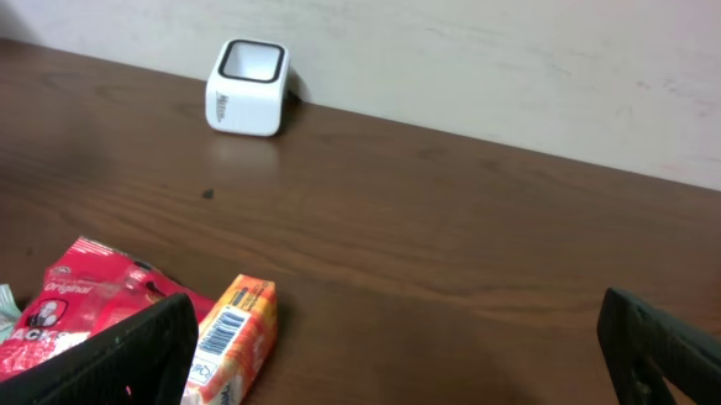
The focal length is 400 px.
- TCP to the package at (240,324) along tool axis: 90 millimeters
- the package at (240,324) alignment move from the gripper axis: Left: 82 millimeters, then down: 88 millimeters
